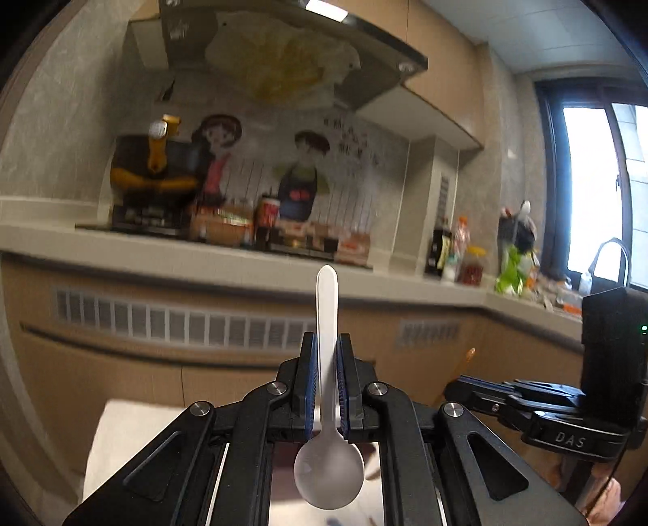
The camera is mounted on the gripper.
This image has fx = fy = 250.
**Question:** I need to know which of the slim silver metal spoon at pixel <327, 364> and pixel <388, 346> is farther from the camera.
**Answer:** Pixel <388, 346>.

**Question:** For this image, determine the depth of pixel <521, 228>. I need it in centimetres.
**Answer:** 80.8 centimeters.

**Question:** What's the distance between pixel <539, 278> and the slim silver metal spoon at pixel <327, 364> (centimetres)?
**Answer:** 120.7 centimeters.

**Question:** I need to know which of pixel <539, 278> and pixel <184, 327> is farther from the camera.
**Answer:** Pixel <539, 278>.

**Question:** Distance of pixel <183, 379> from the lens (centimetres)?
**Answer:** 39.5 centimeters.

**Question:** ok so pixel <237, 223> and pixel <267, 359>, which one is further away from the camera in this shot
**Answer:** Pixel <237, 223>.

